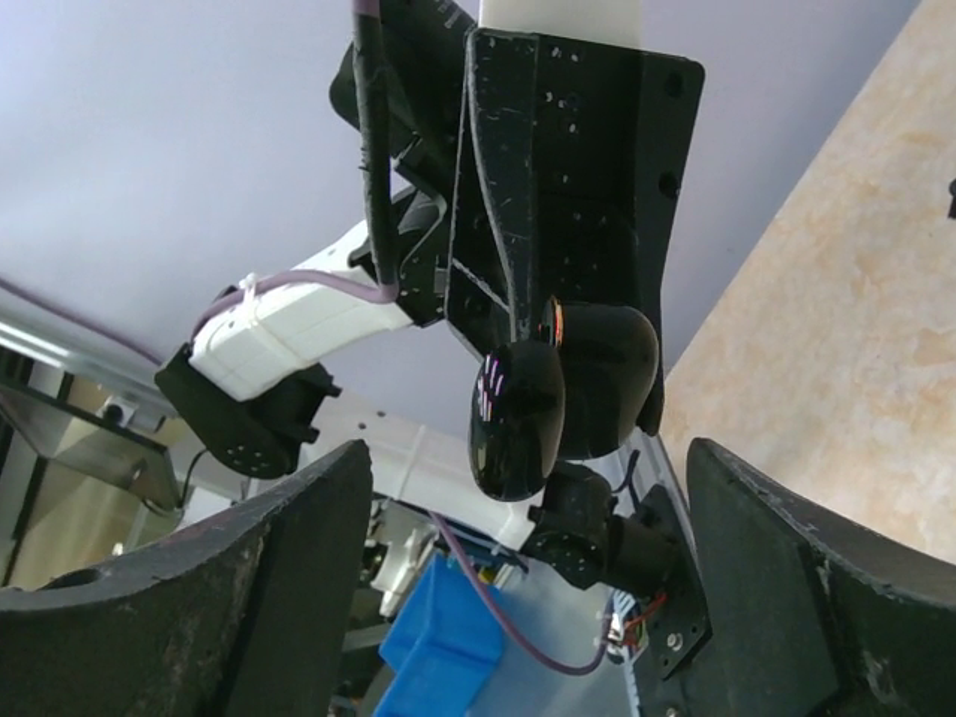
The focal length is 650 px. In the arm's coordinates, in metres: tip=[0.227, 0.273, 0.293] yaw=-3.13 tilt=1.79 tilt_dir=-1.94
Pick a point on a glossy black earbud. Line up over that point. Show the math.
Glossy black earbud: at (517, 395)
Spot straight below the gripper: right of the image
Error right in the image ≈ 0.008 m (measured parallel to the ground, though from here the point appears left of the landing spot)
Error up in the image ≈ 0.008 m
Image right, in the arm's axes = (cos(yaw), sin(yaw)) = (cos(-3.13), sin(-3.13)) = (-1.000, -0.012)
Image up, in the arm's axes = (-sin(yaw), cos(yaw)) = (0.012, -1.000)
Move = error right × image right + error up × image up = 0.008 × (-1.000, -0.012) + 0.008 × (0.012, -1.000) = (-0.008, -0.008) m
Goal = tip + move = (0.227, 0.273) + (-0.008, -0.008) = (0.219, 0.265) m
Length of the move = √((-0.008)² + (-0.008)²) = 0.011 m
Lined up before moving (within 0.02 m)? 0.011 < 0.02, so yes
